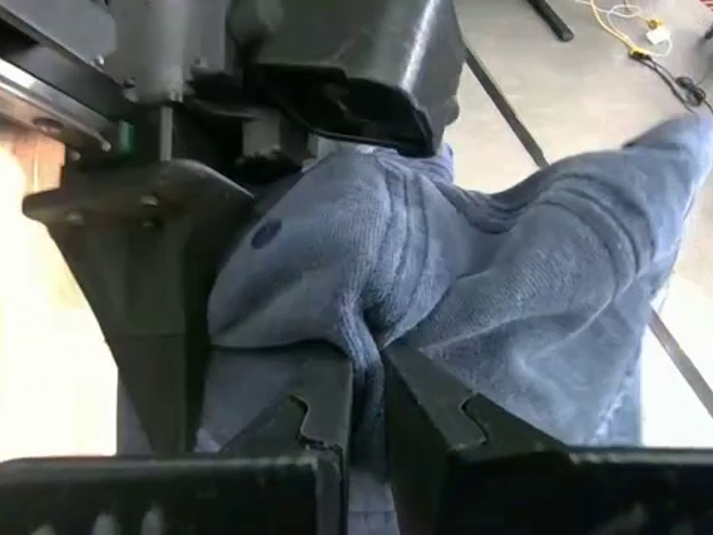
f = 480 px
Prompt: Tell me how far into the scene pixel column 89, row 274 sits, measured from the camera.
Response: 13.0 cm.

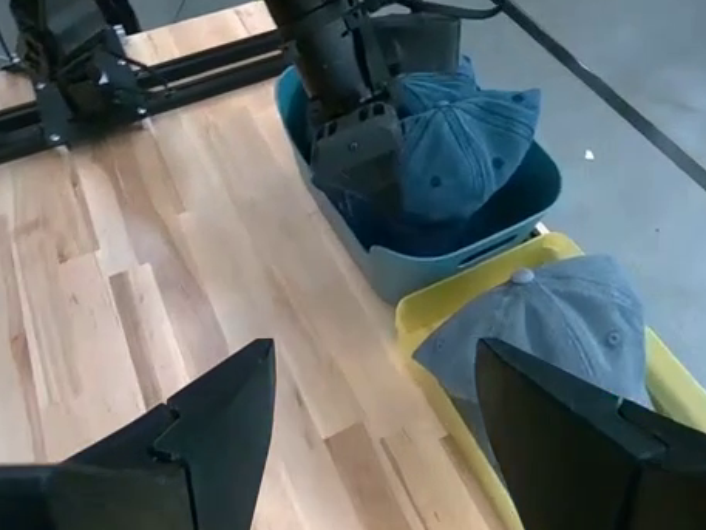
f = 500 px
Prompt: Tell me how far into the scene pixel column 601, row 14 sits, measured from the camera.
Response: 227.7 cm.

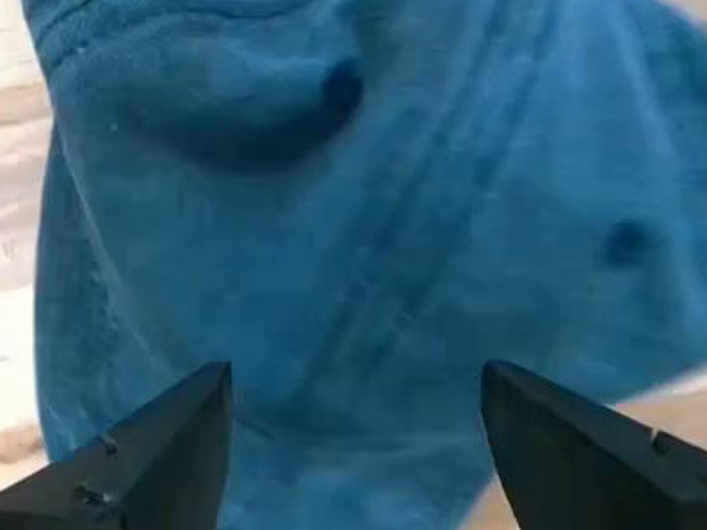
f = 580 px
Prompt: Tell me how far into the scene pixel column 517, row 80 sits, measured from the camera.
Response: 14.0 cm.

